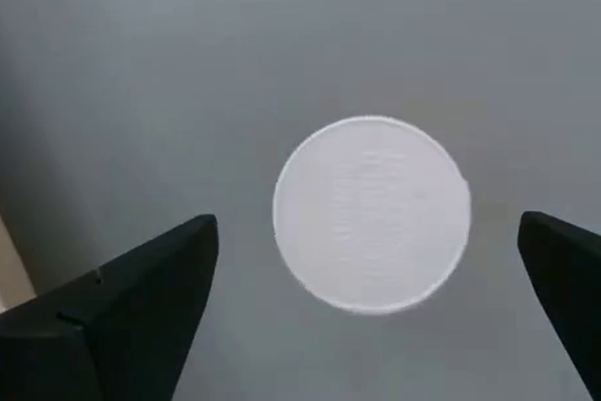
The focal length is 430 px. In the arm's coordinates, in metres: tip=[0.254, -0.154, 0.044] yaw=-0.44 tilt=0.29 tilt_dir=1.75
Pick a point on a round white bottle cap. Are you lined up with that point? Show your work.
Round white bottle cap: at (371, 214)
Going straight down, the gripper lands at: (380, 239)
Offset right in the image ≈ 0.000 m
Offset up in the image ≈ 0.010 m
Image right, in the arm's axes = (cos(yaw), sin(yaw)) = (cos(-0.44), sin(-0.44)) = (0.905, -0.426)
Image up, in the arm's axes = (-sin(yaw), cos(yaw)) = (0.426, 0.905)
Move = offset right × image right + offset up × image up = 0.000 × (0.905, -0.426) + 0.010 × (0.426, 0.905) = (0.004, 0.009) m
Target = tip + move = (0.254, -0.154) + (0.004, 0.009) = (0.258, -0.145) m
Distance to move = √(0.004² + 0.009²) = 0.010 m
Lined up (within 0.02 m)? 0.010 < 0.02, so yes
